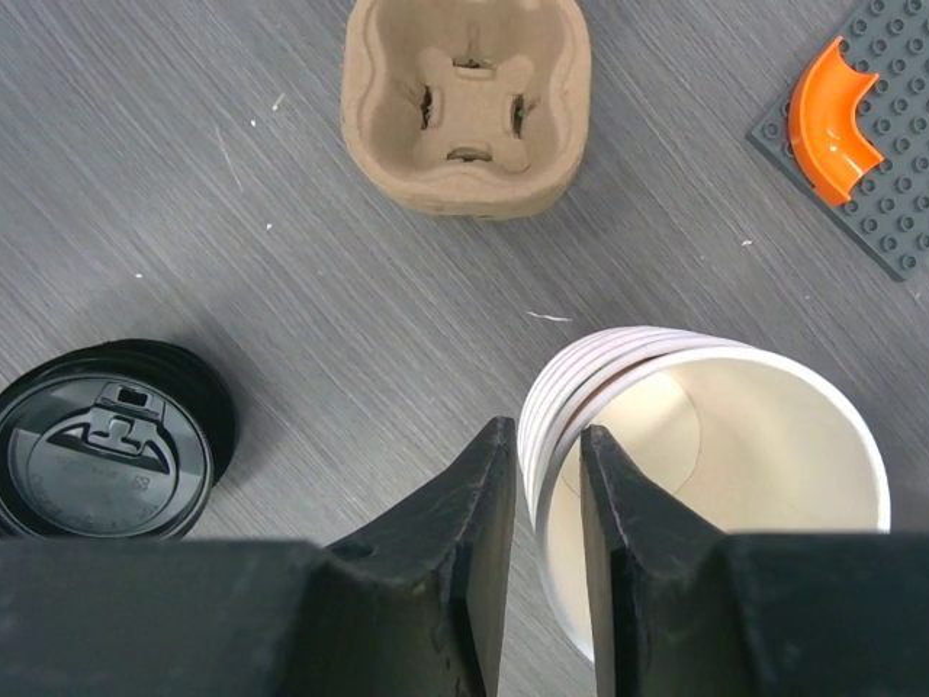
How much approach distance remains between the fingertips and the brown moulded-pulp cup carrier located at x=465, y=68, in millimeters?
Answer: About 223 millimeters
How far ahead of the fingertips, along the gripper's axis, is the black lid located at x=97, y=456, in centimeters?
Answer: About 6.4 centimeters
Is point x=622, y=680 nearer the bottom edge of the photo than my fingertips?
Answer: Yes
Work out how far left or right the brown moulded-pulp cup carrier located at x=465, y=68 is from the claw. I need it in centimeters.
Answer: Left 4.2 centimeters
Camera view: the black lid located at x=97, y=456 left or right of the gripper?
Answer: Left
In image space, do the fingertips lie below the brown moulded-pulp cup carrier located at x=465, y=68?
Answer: Yes
